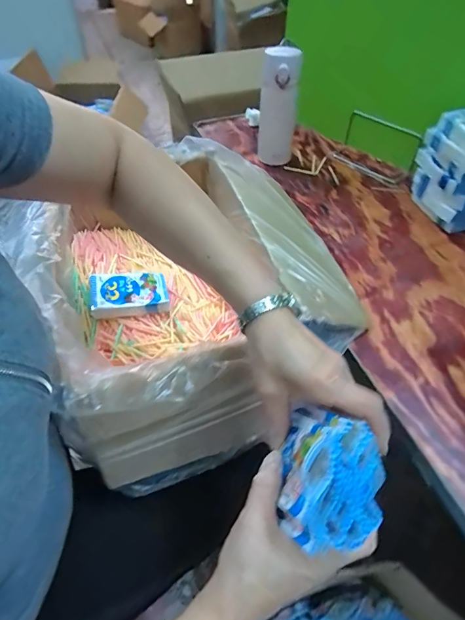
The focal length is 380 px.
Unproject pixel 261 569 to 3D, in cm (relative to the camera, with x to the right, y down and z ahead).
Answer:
(2.1, 18.7, 27.2)

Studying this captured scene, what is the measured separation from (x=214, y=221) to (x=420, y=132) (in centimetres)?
55.3

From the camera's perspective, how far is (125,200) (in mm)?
347

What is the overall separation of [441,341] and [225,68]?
46.12 inches

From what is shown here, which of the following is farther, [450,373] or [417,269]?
[417,269]

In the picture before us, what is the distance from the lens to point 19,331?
0.257m

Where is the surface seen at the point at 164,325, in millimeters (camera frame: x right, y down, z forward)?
(-99, 22, 547)

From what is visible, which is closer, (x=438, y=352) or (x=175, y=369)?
(x=175, y=369)

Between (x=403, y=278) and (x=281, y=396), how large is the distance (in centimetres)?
35.0

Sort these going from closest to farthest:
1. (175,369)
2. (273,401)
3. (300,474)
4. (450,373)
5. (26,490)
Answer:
(26,490), (300,474), (273,401), (175,369), (450,373)

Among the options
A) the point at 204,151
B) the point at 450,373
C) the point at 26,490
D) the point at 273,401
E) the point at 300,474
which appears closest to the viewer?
the point at 26,490

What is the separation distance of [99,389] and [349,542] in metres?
0.249

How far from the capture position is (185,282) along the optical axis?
63.5 cm

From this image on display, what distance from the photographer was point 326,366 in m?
0.296

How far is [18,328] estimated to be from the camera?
10.13 inches

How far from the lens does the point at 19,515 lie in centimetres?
22.2

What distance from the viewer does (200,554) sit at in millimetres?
460

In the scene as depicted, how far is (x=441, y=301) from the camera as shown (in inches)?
21.06

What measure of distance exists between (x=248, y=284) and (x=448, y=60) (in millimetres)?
435

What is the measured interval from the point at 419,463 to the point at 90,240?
1.943ft

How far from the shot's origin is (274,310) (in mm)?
317

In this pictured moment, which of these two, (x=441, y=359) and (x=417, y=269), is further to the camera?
(x=417, y=269)

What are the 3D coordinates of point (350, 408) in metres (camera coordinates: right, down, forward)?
(0.087, 0.073, 0.281)
